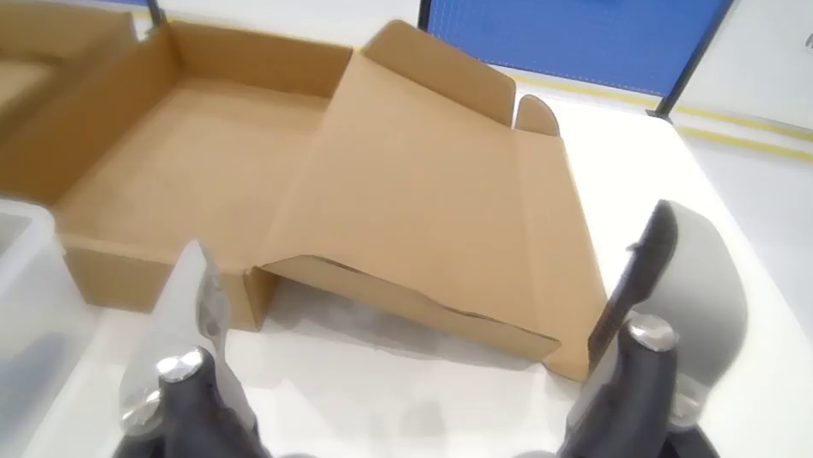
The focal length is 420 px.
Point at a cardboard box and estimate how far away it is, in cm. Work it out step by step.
Position in the image: (386, 177)
Edge pixels: (21, 128), (582, 215)
Apparent size = sqrt((582 - 21)**2 + (215 - 128)**2) = 568 px
Physical size ~ 48.9 cm
Distance from the camera = focal length * physical size / apparent size = 420 * 48.9 / 568 = 36.2 cm
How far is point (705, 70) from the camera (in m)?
2.391
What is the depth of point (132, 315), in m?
0.280
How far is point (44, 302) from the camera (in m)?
0.213
